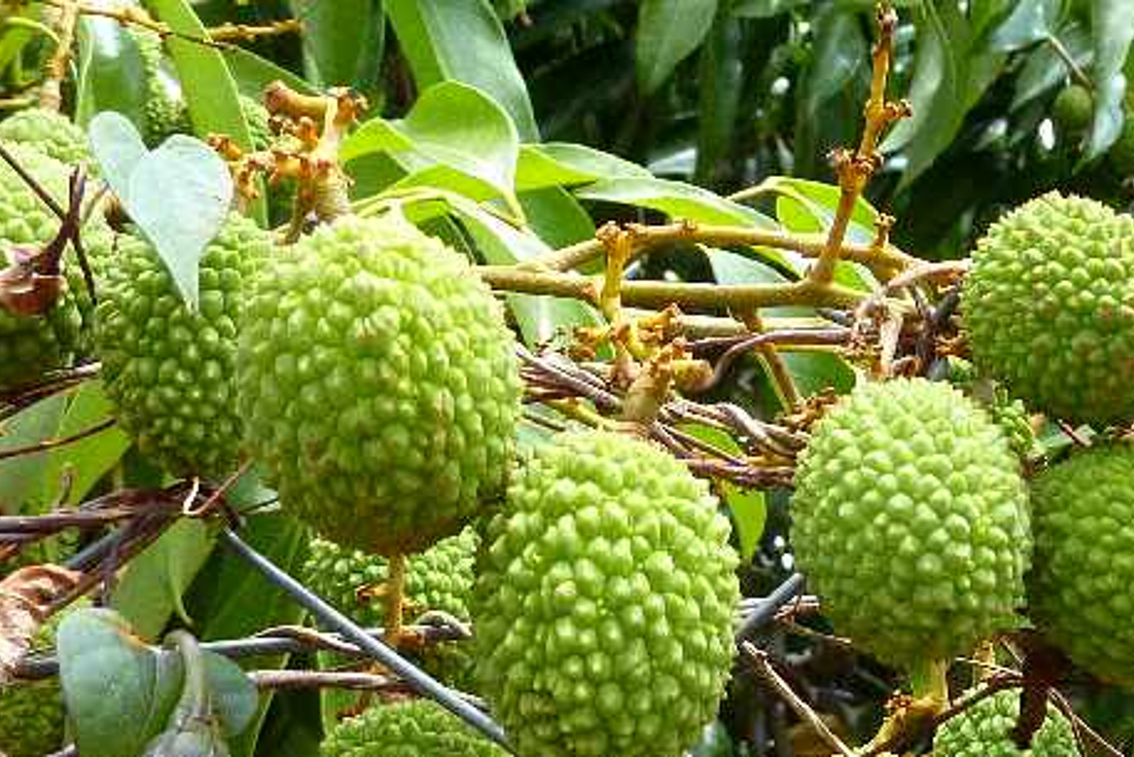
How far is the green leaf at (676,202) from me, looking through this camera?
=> 20.5 inches
